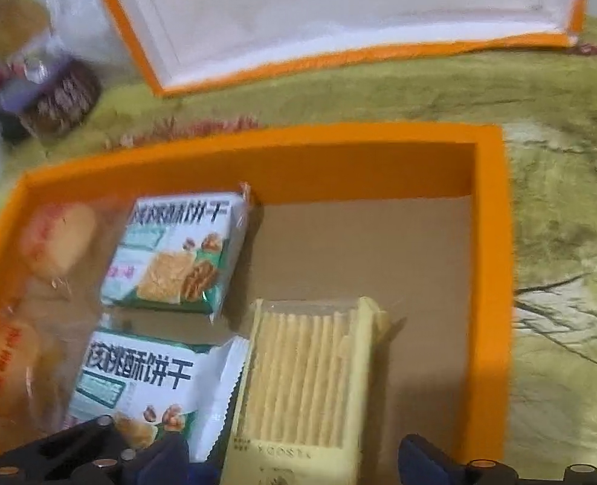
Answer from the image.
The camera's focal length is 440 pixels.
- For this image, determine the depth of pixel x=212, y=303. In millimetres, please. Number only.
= 245
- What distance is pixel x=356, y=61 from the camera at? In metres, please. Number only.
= 0.385
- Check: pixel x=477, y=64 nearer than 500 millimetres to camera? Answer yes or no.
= Yes.
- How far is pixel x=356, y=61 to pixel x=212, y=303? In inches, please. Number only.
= 10.4
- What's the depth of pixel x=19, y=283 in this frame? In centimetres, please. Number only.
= 32.3
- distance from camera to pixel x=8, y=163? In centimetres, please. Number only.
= 51.5
